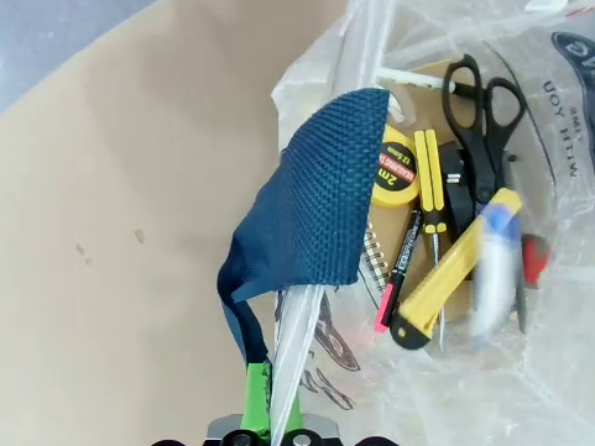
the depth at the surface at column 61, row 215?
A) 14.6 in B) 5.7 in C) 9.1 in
A) 14.6 in
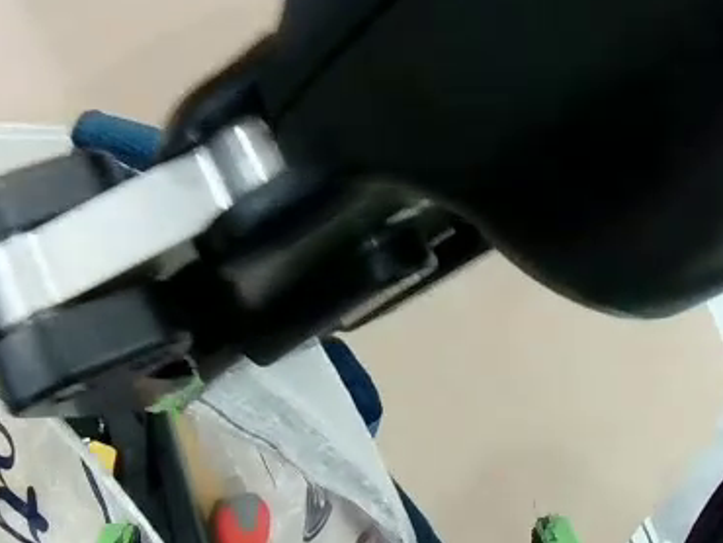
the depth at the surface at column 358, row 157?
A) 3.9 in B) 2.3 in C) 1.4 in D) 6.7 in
B) 2.3 in
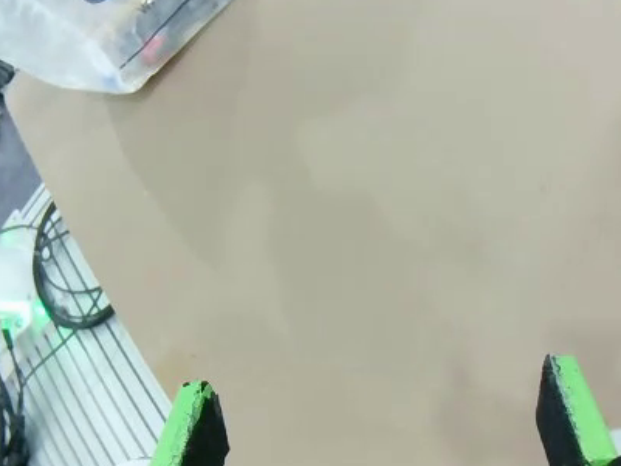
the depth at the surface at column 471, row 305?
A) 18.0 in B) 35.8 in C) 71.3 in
A) 18.0 in
